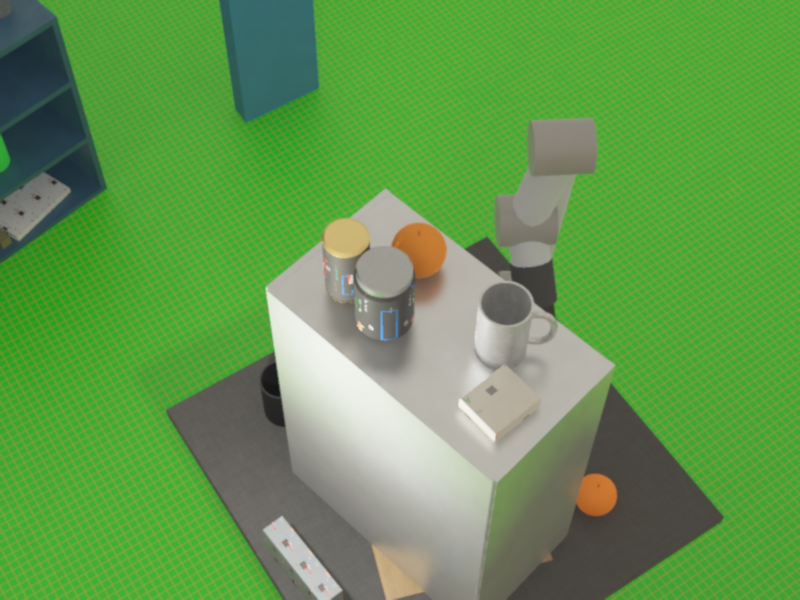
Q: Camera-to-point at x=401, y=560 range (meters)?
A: Around 2.25 meters.
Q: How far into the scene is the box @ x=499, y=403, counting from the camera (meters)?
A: Around 1.76 meters.
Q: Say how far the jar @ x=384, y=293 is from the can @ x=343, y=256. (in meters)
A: Around 0.08 meters.
